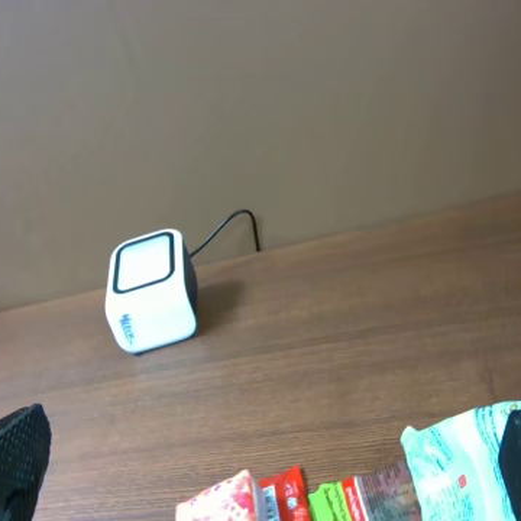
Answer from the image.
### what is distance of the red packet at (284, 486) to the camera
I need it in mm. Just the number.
302

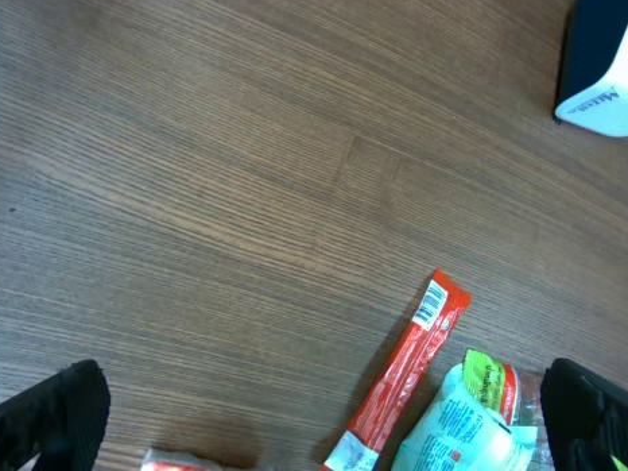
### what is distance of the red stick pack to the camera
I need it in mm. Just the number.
307

